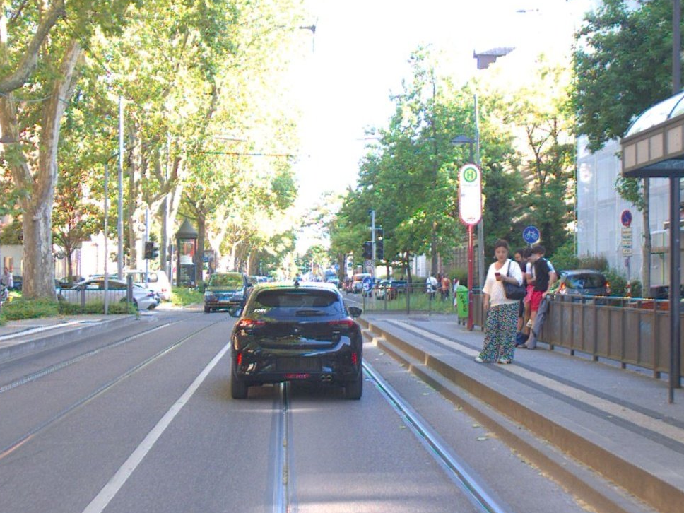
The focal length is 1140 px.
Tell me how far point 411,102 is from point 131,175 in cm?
1582

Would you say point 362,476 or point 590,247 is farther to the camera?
point 590,247

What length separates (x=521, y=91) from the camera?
72.4 meters

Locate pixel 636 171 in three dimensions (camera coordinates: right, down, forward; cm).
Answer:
(292, -80, 1142)

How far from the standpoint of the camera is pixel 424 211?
243 feet

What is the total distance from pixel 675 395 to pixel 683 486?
18.1 ft

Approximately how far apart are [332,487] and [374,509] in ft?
2.78

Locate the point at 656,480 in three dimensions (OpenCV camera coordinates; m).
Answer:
(1.97, 1.34, 7.19)

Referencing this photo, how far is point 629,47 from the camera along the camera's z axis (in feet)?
100

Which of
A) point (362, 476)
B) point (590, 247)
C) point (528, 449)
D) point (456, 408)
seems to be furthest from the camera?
point (590, 247)

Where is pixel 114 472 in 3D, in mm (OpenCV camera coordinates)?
(-1798, 1619, 8933)

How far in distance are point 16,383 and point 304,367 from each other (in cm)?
546

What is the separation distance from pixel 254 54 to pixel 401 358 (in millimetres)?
41731

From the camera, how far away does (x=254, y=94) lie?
202 feet

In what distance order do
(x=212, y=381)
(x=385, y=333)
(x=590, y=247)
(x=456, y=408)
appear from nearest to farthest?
1. (x=456, y=408)
2. (x=212, y=381)
3. (x=385, y=333)
4. (x=590, y=247)

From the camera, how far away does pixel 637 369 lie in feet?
51.4

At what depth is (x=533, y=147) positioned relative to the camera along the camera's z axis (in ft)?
239

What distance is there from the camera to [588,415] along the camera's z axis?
9.89 meters

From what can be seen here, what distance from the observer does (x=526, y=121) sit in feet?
231

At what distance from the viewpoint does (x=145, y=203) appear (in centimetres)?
6254

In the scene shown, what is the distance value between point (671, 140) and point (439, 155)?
179 feet

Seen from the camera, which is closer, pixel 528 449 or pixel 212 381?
pixel 528 449

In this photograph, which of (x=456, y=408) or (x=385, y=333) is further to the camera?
(x=385, y=333)
